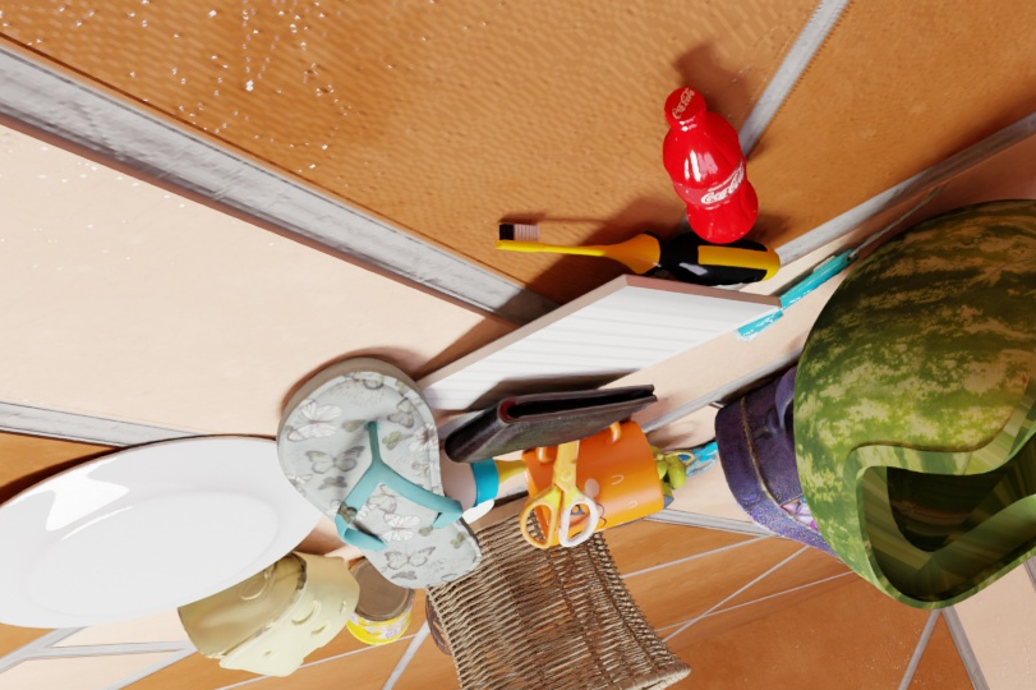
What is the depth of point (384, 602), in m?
1.085
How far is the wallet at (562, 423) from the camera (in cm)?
79.2
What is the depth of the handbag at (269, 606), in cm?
97.5
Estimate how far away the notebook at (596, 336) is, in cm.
71.9
